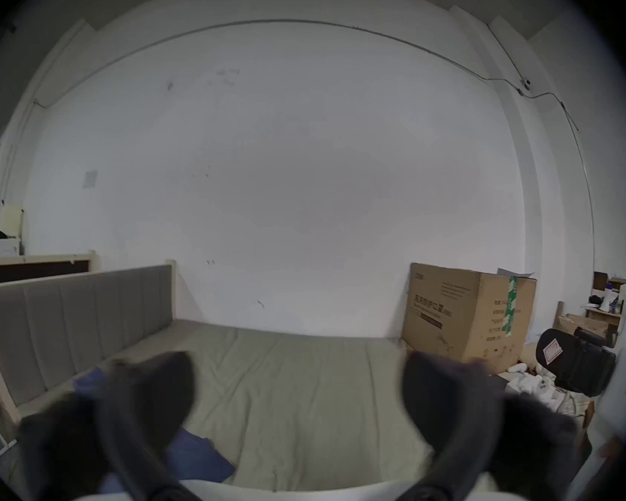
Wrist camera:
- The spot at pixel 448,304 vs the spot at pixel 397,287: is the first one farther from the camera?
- No
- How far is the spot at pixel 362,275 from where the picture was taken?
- 4.1 ft
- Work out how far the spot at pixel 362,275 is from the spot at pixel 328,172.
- 2.2 ft
